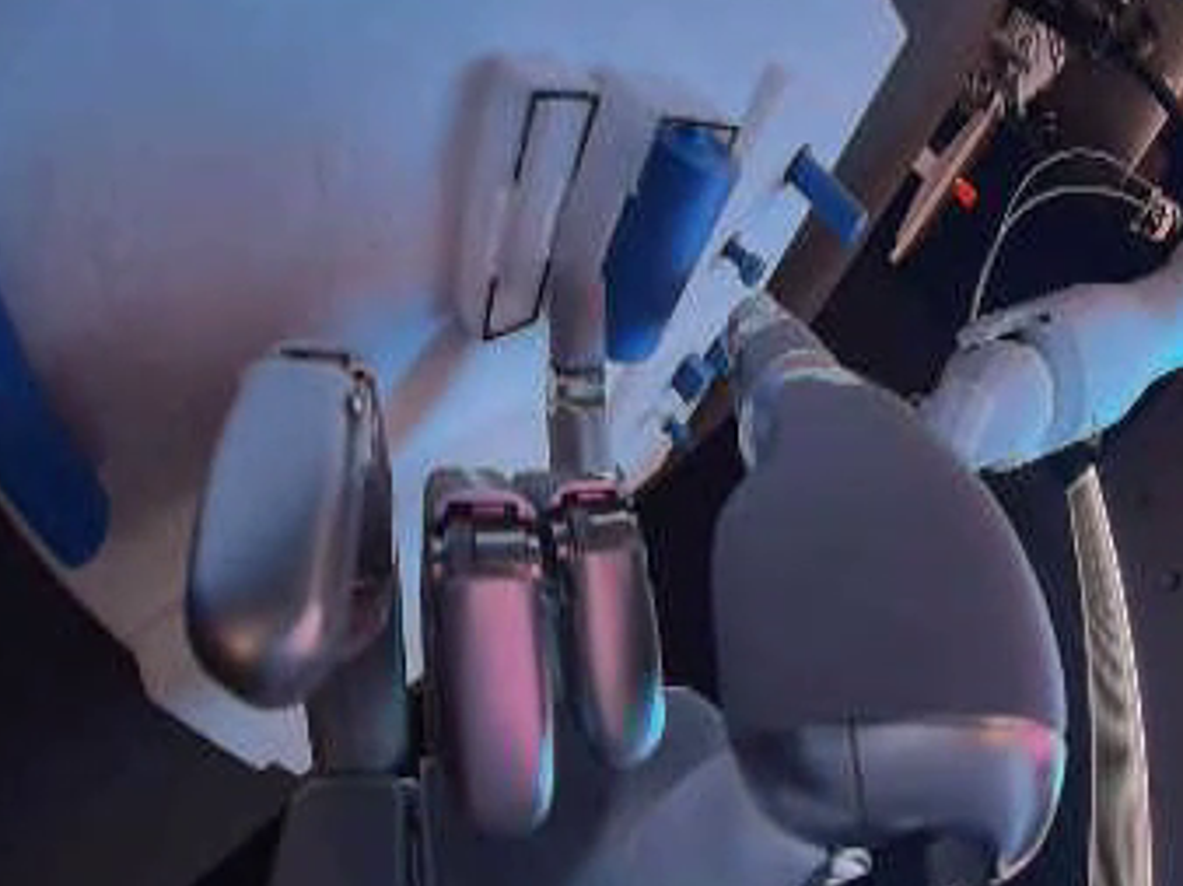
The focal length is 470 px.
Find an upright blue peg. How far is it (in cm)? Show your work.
Location: (670, 236)
Endpoints: (617, 222), (701, 256)
Apparent size = √((701 - 617)² + (256 - 222)²) = 91 px
True size ≈ 2.5 cm
Distance = focal length × true size / apparent size = 470 × 2.5 / 91 = 12.9 cm
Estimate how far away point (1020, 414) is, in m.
0.325
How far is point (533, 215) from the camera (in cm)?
10.1
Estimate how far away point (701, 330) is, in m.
0.280
